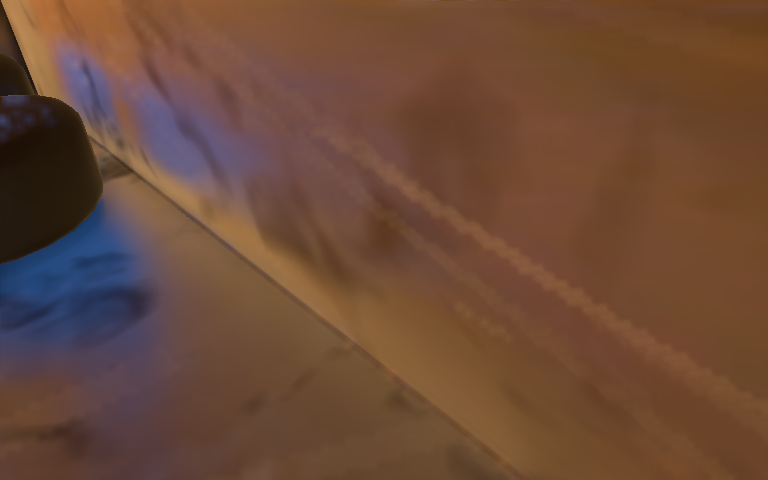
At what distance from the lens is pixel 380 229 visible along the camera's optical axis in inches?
5.27

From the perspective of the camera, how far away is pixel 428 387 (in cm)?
14.6

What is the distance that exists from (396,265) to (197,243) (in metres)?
0.099

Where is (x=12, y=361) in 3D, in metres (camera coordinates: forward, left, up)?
(0.177, 0.092, -0.030)

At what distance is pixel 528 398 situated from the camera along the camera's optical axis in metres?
0.118

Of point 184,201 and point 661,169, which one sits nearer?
point 661,169

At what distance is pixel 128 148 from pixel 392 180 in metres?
0.165

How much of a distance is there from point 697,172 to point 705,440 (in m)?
0.037

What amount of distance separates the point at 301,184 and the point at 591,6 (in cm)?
8.8

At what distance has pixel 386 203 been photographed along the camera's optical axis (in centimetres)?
12.8

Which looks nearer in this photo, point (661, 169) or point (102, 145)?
point (661, 169)

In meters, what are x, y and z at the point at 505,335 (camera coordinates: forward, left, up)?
(0.116, -0.020, -0.016)

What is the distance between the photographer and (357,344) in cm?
16.6

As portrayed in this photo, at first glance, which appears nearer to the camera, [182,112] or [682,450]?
[682,450]

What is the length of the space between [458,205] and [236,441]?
72 millimetres

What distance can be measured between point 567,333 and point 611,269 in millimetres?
16

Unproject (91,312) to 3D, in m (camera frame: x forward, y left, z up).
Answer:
(0.191, 0.078, -0.019)

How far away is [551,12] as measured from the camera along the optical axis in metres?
0.081

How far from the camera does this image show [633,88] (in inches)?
3.02

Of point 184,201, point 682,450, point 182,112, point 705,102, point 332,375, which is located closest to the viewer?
point 705,102

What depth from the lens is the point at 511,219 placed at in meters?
0.102

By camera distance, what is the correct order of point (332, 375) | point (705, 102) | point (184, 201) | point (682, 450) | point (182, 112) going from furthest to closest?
point (184, 201), point (182, 112), point (332, 375), point (682, 450), point (705, 102)

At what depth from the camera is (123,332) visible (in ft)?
0.595
